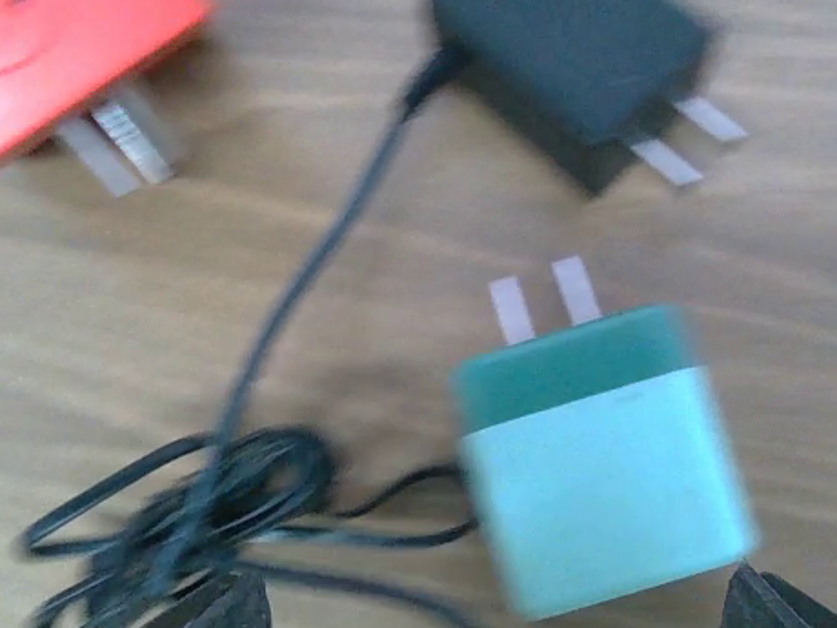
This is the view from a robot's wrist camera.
Suppose the camera were aimed squarely at the orange power strip. Which way, right or left, should it pan to center the plug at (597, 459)?
right
Which horizontal direction in the camera image points from the plug toward the orange power strip: right or left?
left
After mirroring the image left-to-right, which would appear higher, the plug or the orange power strip?
the orange power strip
